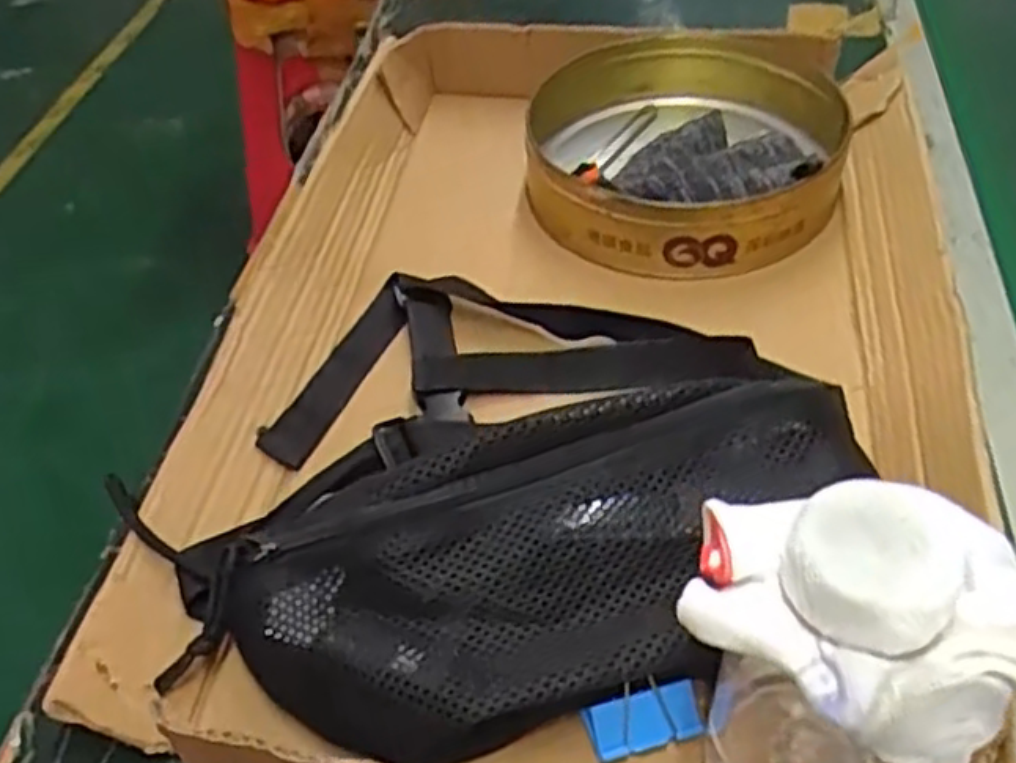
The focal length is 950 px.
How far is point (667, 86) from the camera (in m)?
0.556
